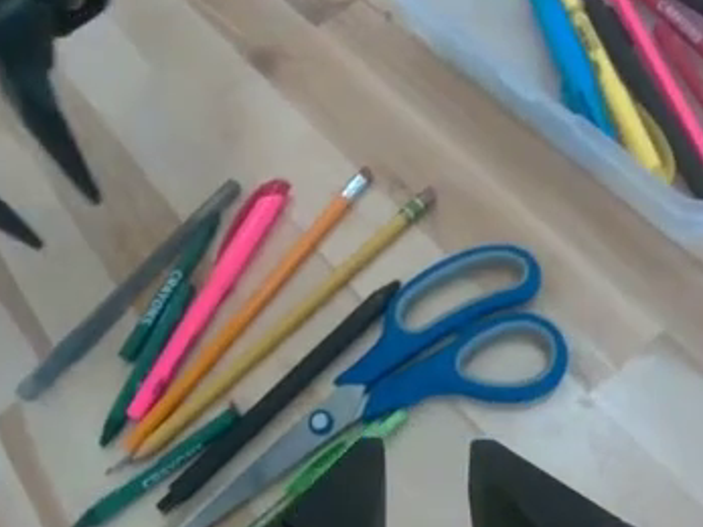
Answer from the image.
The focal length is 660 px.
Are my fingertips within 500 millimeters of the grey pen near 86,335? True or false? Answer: true
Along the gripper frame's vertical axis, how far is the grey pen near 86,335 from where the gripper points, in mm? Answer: 52 down
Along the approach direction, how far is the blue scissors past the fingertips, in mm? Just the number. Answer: 165
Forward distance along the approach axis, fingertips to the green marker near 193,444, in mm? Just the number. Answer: 161
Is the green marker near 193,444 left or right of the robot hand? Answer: left
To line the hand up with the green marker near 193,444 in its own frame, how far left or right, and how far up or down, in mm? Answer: 86 to the left, 85 down
